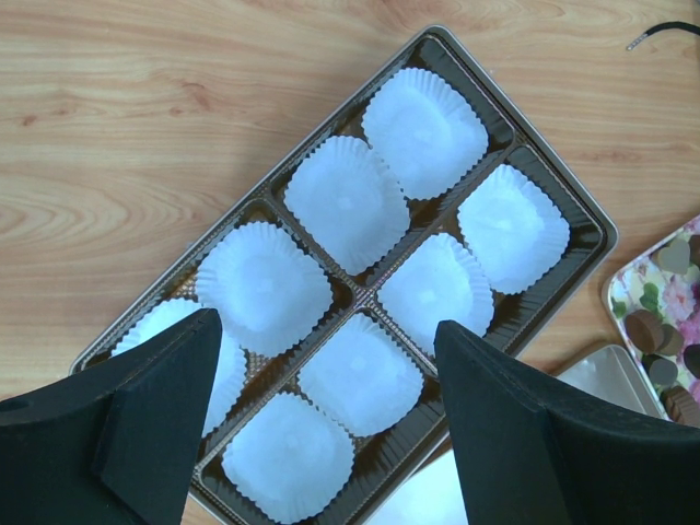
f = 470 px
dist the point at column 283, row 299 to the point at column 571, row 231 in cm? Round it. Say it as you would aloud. Twenty-two centimetres
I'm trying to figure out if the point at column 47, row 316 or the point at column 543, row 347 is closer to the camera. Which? The point at column 47, row 316
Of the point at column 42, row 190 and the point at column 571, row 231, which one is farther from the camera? The point at column 571, row 231
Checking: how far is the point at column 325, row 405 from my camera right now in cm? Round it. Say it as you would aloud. Thirty-four centimetres
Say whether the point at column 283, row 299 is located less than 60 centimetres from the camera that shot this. Yep
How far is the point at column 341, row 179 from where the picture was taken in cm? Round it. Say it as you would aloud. Thirty-four centimetres
